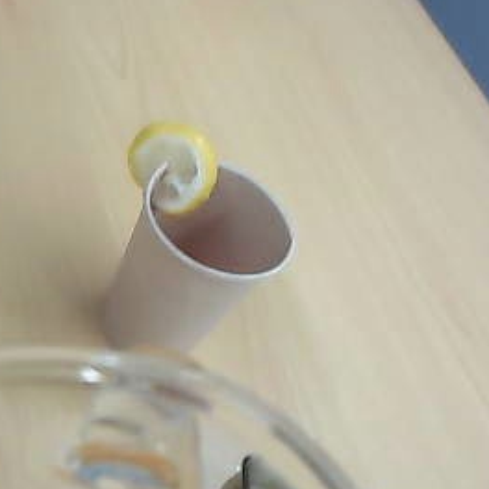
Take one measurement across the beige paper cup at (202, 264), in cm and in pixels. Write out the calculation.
Physical span ≈ 9.2 cm
Endpoints: (173, 349), (236, 171)
Apparent span = sqrt((236 - 173)^2 + (349 - 171)^2) = 189 px
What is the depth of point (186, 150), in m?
0.391
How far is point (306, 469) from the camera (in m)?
0.436
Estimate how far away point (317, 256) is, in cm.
54.6
